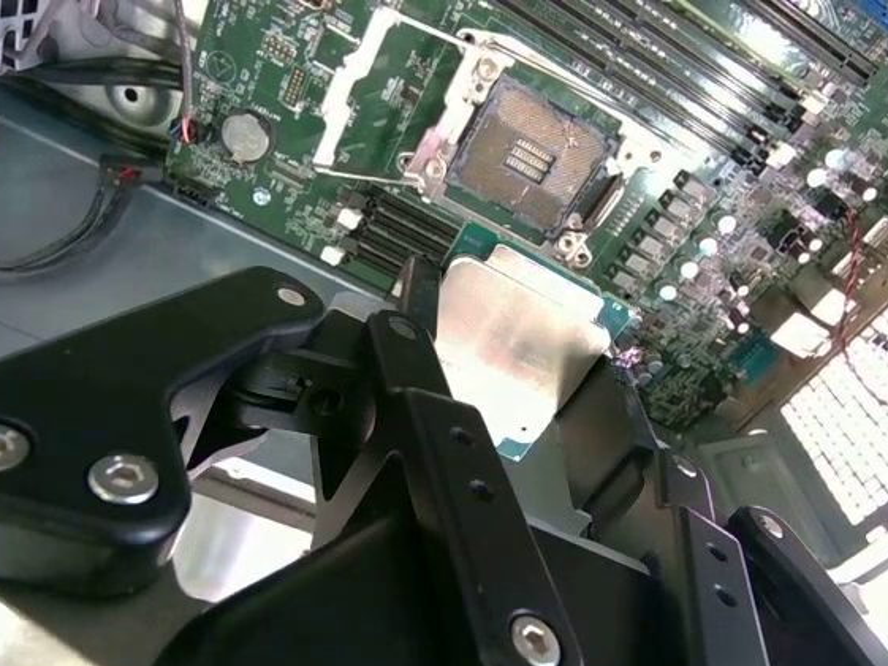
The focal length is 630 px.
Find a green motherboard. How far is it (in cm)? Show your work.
Location: (681, 154)
Opposite edges: (230, 214), (884, 214)
Size in pixels = 884 − 230 = 654 px
Real size ≈ 29.8 cm
Distance from the camera = focal length × real size ÷ size in pixels = 630 × 29.8 ÷ 654 = 28.7 cm
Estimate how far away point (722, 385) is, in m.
0.335
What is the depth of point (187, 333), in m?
0.085
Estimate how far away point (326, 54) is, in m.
0.254
